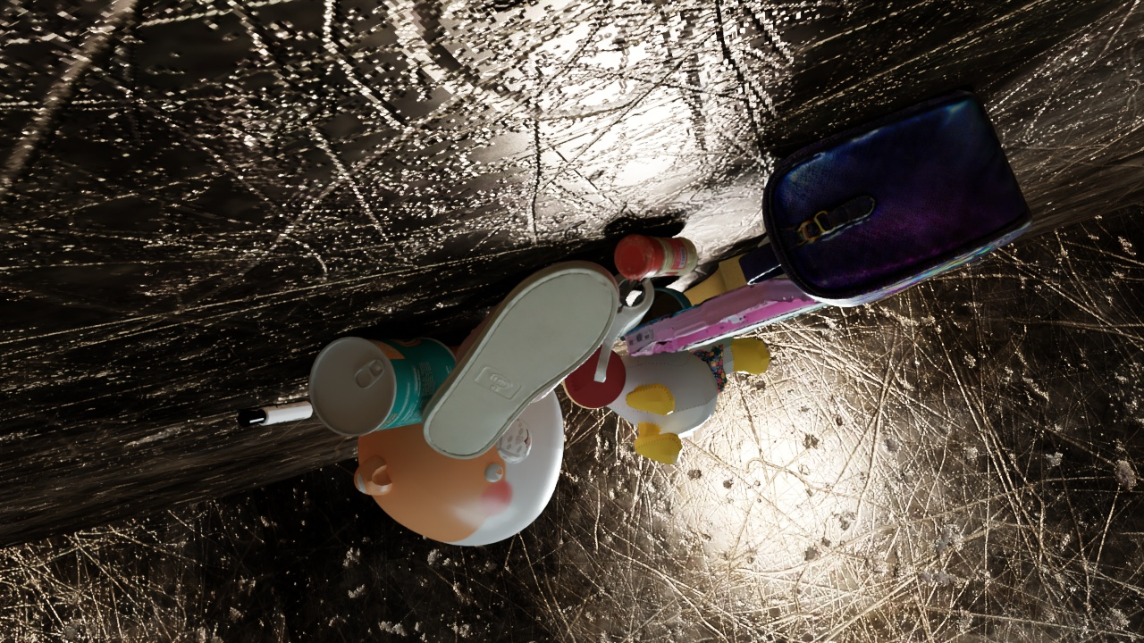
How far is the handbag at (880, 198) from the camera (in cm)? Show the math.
Edge pixels: (772, 251), (1006, 155)
Physical size ≈ 21.8 cm
Size in pixels = sqrt((1006 - 772)^2 + (251 - 155)^2) = 253 px
Focal length ≈ 820 px
Distance from the camera = focal length * physical size / size in pixels = 820 * 21.8 / 253 = 70.7 cm
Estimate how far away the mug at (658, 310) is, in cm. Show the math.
Edge pixels: (627, 333), (692, 304)
Physical size ≈ 10.0 cm
Size in pixels = sqrt((692 - 627)^2 + (333 - 304)^2) = 71 px
Distance from the camera = focal length * physical size / size in pixels = 820 * 10.0 / 71 = 115.5 cm
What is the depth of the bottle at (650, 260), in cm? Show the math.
Edge pixels: (613, 257), (698, 257)
Physical size ≈ 8.2 cm
Size in pixels = 698 - 613 = 85 px
Distance from the camera = focal length * physical size / size in pixels = 820 * 8.2 / 85 = 79.1 cm
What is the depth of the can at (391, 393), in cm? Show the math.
Edge pixels: (310, 371), (452, 370)
Physical size ≈ 15.3 cm
Size in pixels = sqrt((452 - 310)^2 + (371 - 370)^2) = 142 px
Distance from the camera = focal length * physical size / size in pixels = 820 * 15.3 / 142 = 88.4 cm
